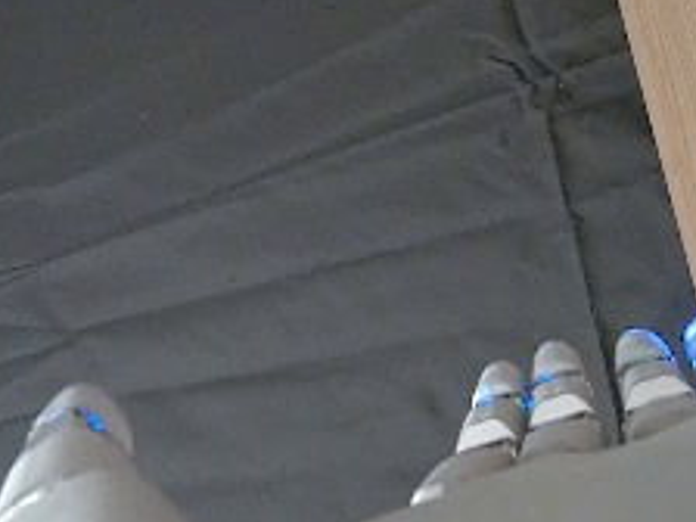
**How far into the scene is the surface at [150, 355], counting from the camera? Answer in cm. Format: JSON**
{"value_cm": 76.8}

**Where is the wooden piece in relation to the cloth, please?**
The wooden piece is next to the cloth, along its right side in the view.

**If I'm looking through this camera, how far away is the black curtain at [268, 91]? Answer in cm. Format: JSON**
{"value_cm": 73.5}

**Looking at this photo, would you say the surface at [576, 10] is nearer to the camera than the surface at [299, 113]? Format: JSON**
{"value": true}

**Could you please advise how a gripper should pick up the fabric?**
Gently pinch a raised fold between the fingers and lift it slowly so it doesn't snag.

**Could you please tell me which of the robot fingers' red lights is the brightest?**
The lights are blue, not red.

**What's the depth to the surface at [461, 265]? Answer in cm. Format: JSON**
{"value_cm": 64.1}

